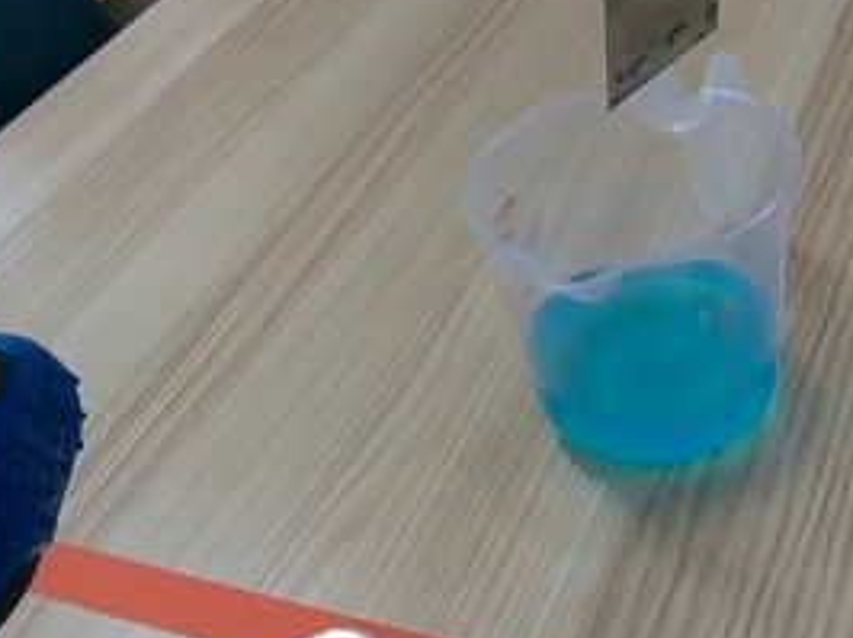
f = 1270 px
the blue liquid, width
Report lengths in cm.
6.8cm
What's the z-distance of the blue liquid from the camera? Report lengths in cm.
35.1cm
